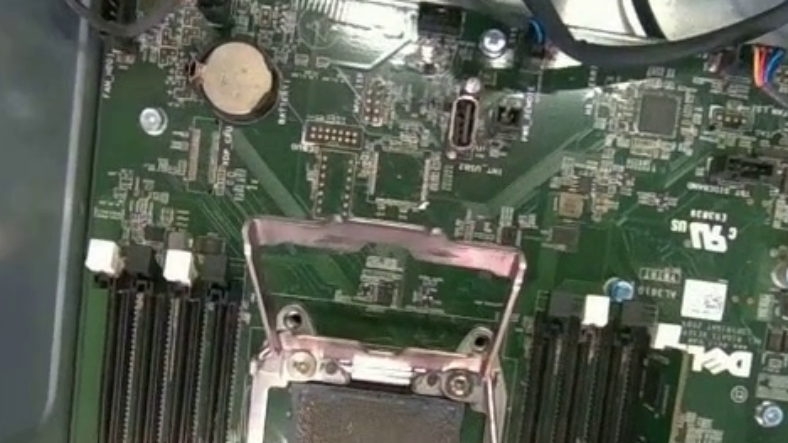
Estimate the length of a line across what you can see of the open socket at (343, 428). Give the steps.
Physical span: about 7.6 cm
Opposite edges: (246, 425), (500, 434)
Apparent span = sqrt((500 - 246)^2 + (434 - 425)^2) = 254 px
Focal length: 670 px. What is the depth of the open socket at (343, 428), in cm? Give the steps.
Depth = focal length * physical span / apparent span = 670 * 7.6 / 254 = 20.0 cm
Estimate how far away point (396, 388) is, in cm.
20.1
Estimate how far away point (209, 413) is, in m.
0.197
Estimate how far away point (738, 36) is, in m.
0.189
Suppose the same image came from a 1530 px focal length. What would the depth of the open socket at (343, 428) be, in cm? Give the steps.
Depth = focal length * physical span / apparent span = 1530 * 7.6 / 254 = 45.8 cm
